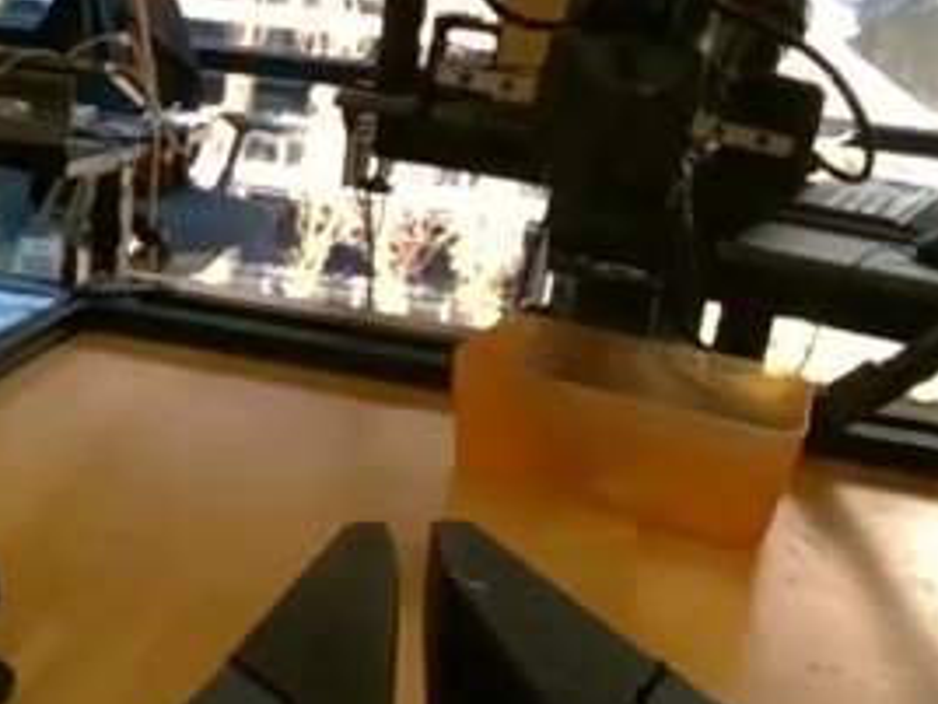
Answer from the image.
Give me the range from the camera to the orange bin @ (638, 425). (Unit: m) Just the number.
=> 0.591
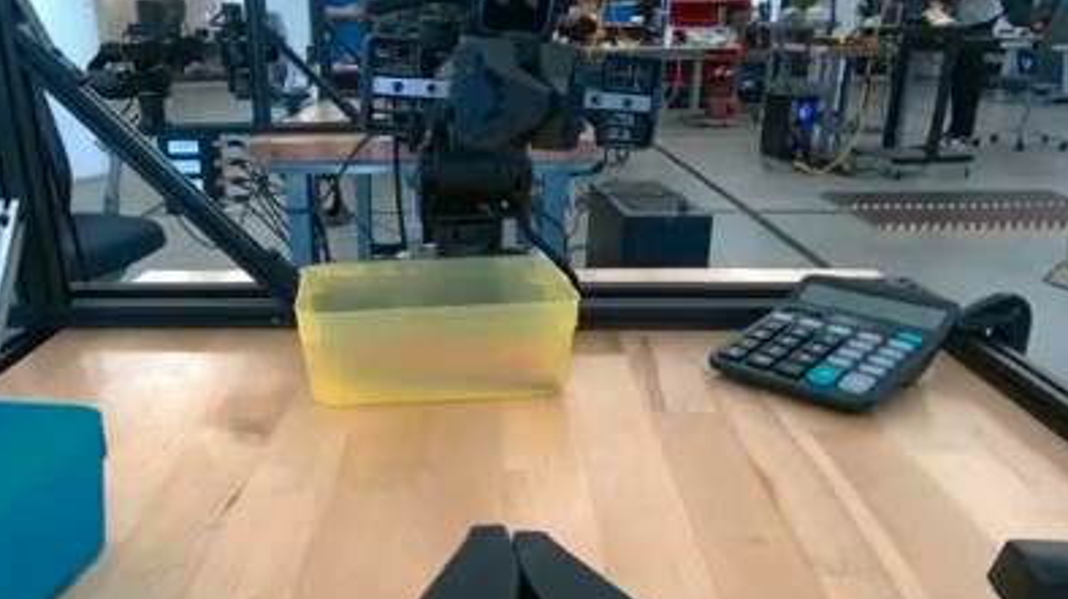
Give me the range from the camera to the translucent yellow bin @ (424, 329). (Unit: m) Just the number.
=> 0.576
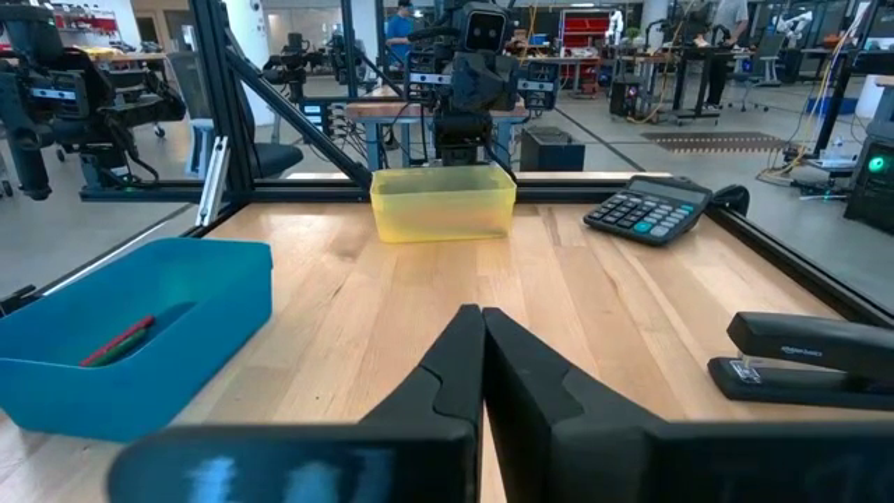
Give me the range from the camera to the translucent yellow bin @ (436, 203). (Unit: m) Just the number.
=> 0.576
